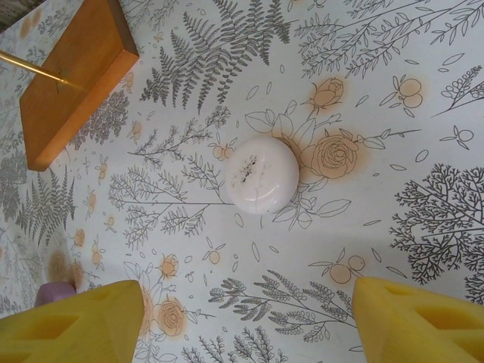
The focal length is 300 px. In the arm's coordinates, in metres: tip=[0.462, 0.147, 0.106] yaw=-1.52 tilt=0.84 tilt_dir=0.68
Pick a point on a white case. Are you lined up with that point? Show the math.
White case: at (262, 175)
Going straight down, the gripper lands at: (334, 270)
Gap right in the picture ≈ -0.031 m
Gap up in the picture ≈ 0.055 m
Picture right, in the arm's axes = (cos(yaw), sin(yaw)) = (cos(-1.52), sin(-1.52)) = (0.051, -0.999)
Picture up, in the arm's axes = (-sin(yaw), cos(yaw)) = (0.999, 0.051)
Move = gap right × picture right + gap up × picture up = -0.031 × (0.051, -0.999) + 0.055 × (0.999, 0.051) = (0.053, 0.034) m
Target = tip + move = (0.462, 0.147) + (0.053, 0.034) = (0.515, 0.181) m
Length of the move = √(0.053² + 0.034²) = 0.063 m
Lined up (within 0.02 m)? 0.063 ≥ 0.02, so no
